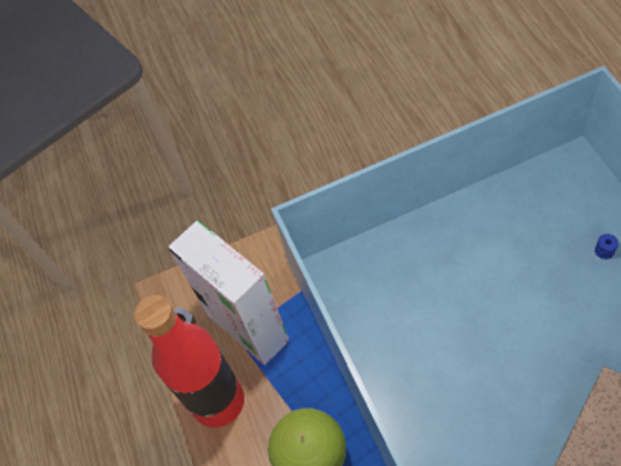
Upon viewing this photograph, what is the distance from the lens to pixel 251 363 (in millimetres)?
848

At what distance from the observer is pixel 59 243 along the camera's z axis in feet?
6.44

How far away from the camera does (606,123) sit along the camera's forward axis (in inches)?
34.64

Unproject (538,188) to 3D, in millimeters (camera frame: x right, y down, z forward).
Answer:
(272, -53, 913)

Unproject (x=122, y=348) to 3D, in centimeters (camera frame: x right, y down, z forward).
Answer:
(-43.6, 26.8, 179.1)

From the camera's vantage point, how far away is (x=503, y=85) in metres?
2.04

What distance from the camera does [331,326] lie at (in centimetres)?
72.8

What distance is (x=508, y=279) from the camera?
2.815ft

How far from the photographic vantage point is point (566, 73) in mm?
2039

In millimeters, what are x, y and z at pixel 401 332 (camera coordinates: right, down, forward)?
(101, 110, 841)

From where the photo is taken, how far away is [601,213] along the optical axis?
88.5 cm

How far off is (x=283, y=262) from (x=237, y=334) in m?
0.12

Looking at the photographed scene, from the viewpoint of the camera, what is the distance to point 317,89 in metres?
2.11
